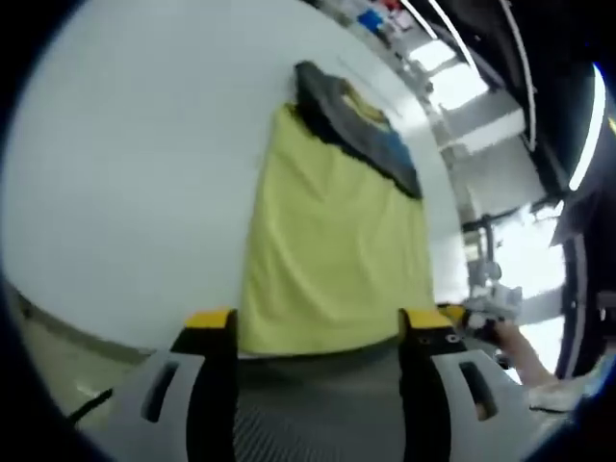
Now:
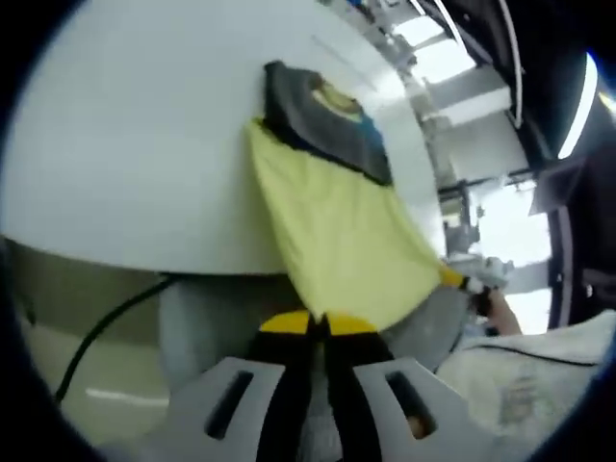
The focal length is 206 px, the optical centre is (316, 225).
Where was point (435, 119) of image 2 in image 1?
[453, 148]
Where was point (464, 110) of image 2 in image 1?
[480, 137]
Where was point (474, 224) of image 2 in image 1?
[495, 260]
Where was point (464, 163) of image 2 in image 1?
[482, 194]
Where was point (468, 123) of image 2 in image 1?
[484, 151]
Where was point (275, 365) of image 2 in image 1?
on the gripper
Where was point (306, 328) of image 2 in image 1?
on the gripper
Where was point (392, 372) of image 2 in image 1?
on the gripper
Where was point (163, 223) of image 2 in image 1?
[158, 299]
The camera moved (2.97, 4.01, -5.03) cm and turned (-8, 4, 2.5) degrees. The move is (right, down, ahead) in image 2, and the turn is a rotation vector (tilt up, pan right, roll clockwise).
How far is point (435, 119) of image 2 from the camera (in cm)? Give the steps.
Same point in image 1: (453, 148)
Lens distortion: too large to triangulate
Estimated depth ≈ 315.1 cm
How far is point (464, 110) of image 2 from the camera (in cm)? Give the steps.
Same point in image 1: (480, 137)
Lens distortion: too large to triangulate
Estimated depth ≈ 291.9 cm
